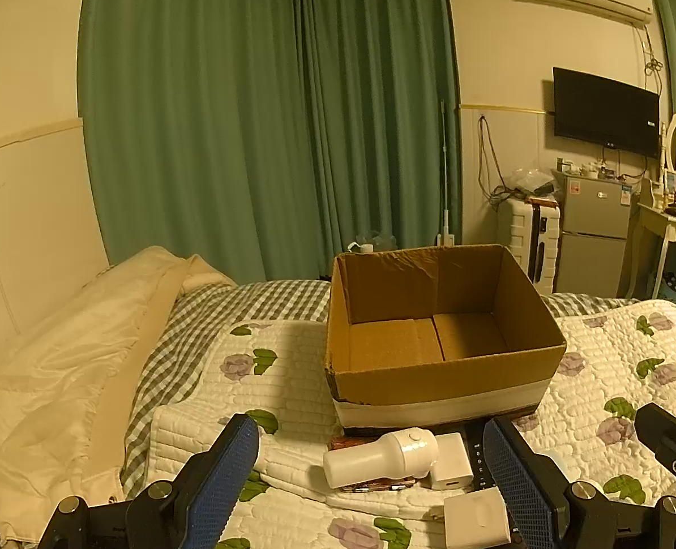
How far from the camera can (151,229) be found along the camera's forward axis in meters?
1.03

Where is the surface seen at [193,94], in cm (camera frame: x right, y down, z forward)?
(-55.0, -69.6, 111.1)

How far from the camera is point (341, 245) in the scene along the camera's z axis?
2319mm

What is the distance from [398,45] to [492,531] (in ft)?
7.42

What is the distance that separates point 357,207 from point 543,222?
1.16 metres

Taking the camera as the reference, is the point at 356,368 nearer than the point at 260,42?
Yes

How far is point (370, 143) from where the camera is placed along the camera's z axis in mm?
2056

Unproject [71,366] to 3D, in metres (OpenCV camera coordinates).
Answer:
(-0.410, 0.118, 0.402)

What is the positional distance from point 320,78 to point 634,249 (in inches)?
85.72

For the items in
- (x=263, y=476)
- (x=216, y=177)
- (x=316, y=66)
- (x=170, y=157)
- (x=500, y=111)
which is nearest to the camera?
(x=263, y=476)

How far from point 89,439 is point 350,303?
369 millimetres

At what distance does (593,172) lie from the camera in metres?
1.38

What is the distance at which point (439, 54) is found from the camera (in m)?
1.73

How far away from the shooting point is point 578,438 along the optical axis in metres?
0.27

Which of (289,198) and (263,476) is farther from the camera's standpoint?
(289,198)

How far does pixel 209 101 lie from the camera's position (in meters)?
1.18

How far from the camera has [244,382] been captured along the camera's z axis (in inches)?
15.11

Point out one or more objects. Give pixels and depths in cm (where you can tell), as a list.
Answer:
- small white charger [453, 461]: 26.9 cm
- empty open cardboard box [442, 331]: 43.0 cm
- cream duvet [54, 393]
- larger white charger [476, 520]: 19.9 cm
